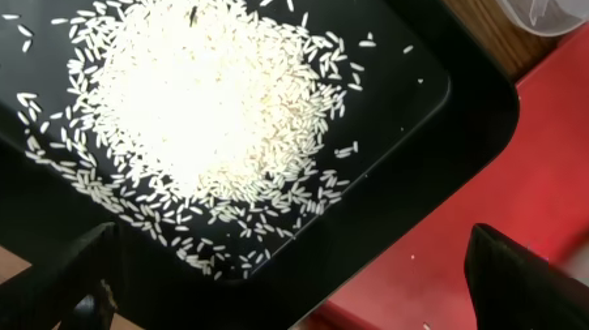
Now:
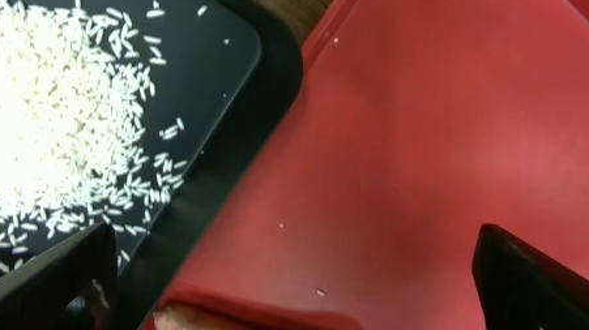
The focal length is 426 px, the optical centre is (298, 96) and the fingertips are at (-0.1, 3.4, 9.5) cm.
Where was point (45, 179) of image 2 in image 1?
[228, 173]
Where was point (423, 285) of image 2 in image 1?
out of view
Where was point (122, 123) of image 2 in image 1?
[306, 136]
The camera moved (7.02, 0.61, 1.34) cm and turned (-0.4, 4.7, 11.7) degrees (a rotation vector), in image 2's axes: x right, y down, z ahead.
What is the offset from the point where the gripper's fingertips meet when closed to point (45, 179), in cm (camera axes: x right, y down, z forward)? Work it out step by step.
Match in image 1: (228, 173)
Lens distortion: small
Without the rotation = (228, 173) rotated by (0.4, -4.7, -11.7) degrees = (209, 187)
Shift in x = 209 - 45 = 164 px
Pixels from centre = 209 - 298 = -89 px
Depth = (focal length × move right - pixels from centre × move ahead) / shift = (426 × 7.02 - (-89) × 1.34) / 164 = (2990.52 - (-119.26)) / 164 = 3109.78 / 164 = 19.0 cm
Right of the camera = (x - centre x) × depth / focal length = (45 - 298) × 19.0 / 426 = -11.3 cm
Down from the camera = (y - centre y) × depth / focal length = (179 - 96) × 19.0 / 426 = 3.7 cm
Offset = (right, down, depth) - fingertips = (-11.3, 3.7, 19.0) - (-0.1, 3.4, 9.5) = (-11.2, 0.3, 9.5) cm
Would the fingertips close on that exact spot? no
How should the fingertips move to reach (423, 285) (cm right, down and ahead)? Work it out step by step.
Match in image 1: out of view, so can't triangulate
Estimated depth ≈ 26.3 cm
Right of the camera ≈ 7.8 cm
Down from the camera ≈ 11.8 cm
Offset = (right, down, depth) - fingertips = (7.8, 11.8, 26.3) - (-0.1, 3.4, 9.5) = (7.9, 8.4, 16.8) cm
Would the fingertips close on that exact spot? no
